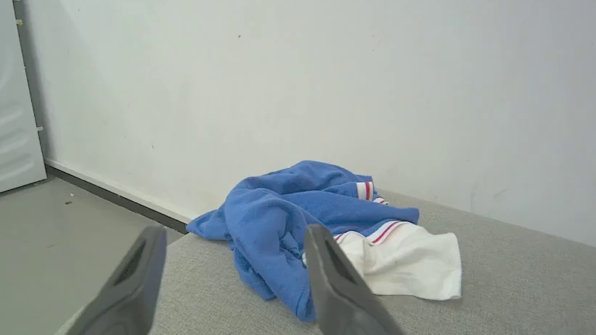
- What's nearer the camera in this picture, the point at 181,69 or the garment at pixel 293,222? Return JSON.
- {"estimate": "garment at pixel 293,222"}
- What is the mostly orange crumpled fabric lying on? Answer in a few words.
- It's blue and white, on a grey surface
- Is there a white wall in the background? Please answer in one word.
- Yes
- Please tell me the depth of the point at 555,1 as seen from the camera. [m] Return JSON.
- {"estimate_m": 0.537}
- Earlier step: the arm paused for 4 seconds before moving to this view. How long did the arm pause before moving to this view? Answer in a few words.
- 4 seconds
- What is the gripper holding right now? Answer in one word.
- Nothing
